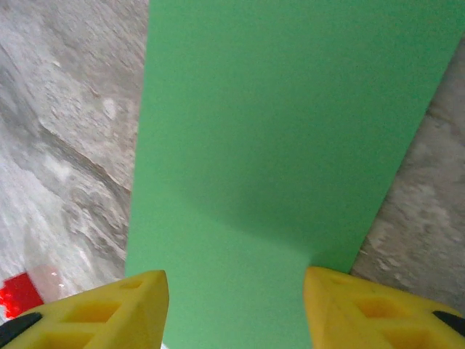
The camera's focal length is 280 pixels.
Determine whether the red block near (19,297) is within 6.2 inches of the end-effector fingertips. Yes or no? No.
Would the tool's pointing direction hit within 1.7 inches of the green paper near (283,107)? Yes or no? No.
Find the depth of the green paper near (283,107). Report lengths in inches. Roughly is fine. Approximately 3 inches.
